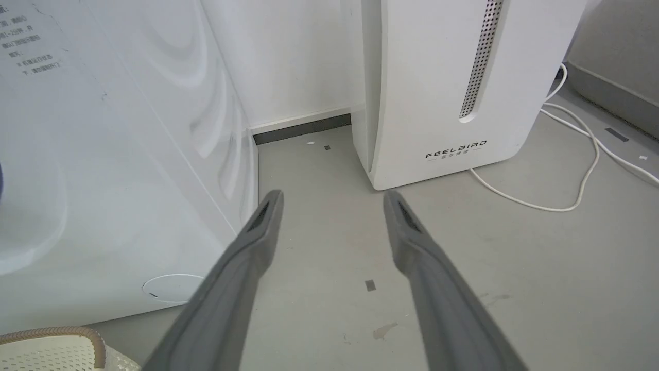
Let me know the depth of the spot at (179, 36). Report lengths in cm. 39.6 centimetres or so.
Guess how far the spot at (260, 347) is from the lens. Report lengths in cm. Its depth is about 43.3 centimetres.
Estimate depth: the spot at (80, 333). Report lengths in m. Approximately 0.333 metres.
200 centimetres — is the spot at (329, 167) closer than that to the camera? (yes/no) Yes
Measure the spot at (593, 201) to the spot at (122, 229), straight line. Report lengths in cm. Best guess: 86.6 centimetres.
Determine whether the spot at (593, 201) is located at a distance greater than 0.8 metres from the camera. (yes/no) No
